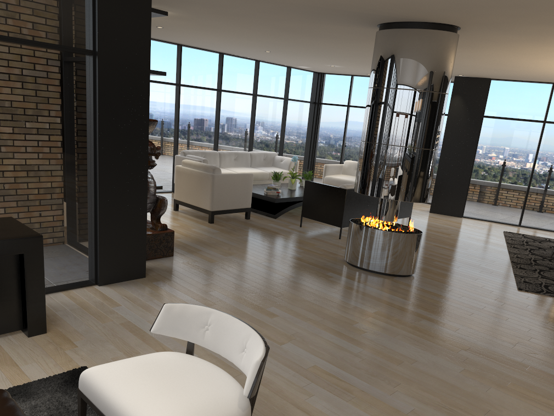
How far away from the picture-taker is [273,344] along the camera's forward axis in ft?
11.9

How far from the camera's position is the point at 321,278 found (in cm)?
531

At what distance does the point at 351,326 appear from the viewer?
4.11 metres

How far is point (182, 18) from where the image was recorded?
252 inches

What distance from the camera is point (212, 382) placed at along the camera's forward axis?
2250 millimetres

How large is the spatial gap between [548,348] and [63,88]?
4.60 m

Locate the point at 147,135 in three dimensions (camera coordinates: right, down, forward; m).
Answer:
(-1.19, -0.66, 4.54)

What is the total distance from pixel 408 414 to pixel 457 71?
24.9ft

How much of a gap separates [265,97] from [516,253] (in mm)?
6214

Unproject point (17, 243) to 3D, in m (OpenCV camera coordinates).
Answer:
(-1.73, 0.24, 3.23)

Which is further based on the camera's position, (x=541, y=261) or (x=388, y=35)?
(x=541, y=261)

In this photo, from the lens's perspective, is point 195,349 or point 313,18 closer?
point 195,349

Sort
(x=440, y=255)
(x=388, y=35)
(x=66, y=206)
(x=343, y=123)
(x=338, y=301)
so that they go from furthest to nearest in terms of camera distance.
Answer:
(x=343, y=123) → (x=440, y=255) → (x=388, y=35) → (x=338, y=301) → (x=66, y=206)

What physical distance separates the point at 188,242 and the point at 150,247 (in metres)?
0.92

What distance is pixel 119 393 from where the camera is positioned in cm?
210

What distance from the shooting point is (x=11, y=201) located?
3900 millimetres

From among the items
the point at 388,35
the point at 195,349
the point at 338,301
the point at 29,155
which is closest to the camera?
the point at 195,349

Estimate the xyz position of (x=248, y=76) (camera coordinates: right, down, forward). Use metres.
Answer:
(-0.61, -2.76, 10.55)

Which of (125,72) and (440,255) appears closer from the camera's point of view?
(125,72)

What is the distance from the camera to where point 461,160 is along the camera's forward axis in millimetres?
9896

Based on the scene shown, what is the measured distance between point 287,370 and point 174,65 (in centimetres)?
731

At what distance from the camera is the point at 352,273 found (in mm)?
5599

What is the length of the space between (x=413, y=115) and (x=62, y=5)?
3.46 metres
